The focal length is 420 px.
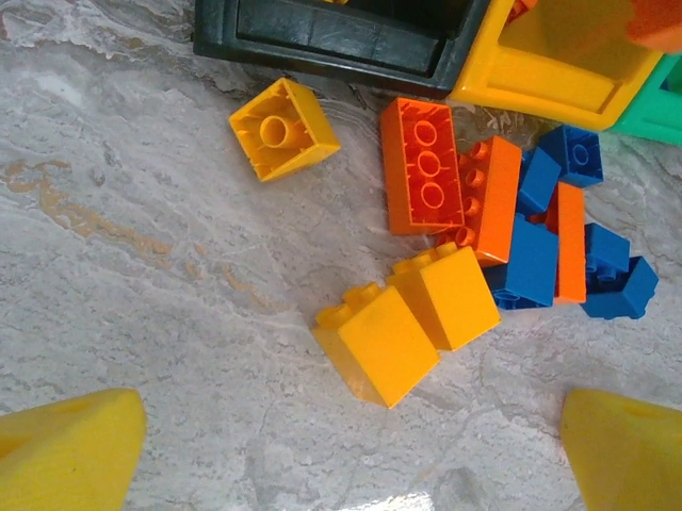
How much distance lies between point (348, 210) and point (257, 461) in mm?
118

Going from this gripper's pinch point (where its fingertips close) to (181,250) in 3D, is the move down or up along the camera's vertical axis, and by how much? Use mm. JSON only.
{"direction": "up", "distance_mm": 37}

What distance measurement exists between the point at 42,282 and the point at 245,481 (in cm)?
10.8

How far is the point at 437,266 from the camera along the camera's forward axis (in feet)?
0.60

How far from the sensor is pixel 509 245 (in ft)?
0.66

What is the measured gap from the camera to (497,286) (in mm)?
201

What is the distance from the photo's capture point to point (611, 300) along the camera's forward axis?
0.785 ft

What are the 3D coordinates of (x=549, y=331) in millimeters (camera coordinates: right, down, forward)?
(120, 45, 245)

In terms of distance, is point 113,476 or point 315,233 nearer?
point 113,476

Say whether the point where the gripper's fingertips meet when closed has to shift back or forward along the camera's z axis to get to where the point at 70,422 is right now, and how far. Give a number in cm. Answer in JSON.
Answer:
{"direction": "back", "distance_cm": 2.0}

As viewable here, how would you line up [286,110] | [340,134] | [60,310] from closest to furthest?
1. [60,310]
2. [286,110]
3. [340,134]

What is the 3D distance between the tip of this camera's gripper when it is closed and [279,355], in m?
0.09

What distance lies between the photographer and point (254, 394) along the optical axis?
173 millimetres

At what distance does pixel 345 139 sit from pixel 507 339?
0.458 feet

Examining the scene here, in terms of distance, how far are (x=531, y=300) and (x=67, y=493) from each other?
7.62 inches

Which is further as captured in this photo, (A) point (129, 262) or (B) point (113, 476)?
(A) point (129, 262)

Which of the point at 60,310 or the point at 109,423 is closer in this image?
the point at 109,423

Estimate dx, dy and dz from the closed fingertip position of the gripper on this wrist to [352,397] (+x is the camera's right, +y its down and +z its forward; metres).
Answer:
(0.001, 0.029, 0.097)

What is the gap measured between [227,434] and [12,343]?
8.3 centimetres

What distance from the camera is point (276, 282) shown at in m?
0.18

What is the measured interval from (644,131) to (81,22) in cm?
31.3

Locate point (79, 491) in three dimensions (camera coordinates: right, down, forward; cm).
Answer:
(-4.7, 4.2, 7.3)

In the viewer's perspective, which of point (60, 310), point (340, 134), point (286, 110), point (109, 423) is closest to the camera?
point (109, 423)

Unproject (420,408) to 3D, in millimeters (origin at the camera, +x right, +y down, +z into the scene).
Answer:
(36, 74, 203)

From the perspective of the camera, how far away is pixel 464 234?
0.20 meters

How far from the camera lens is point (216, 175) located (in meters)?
0.18

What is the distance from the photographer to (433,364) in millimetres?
173
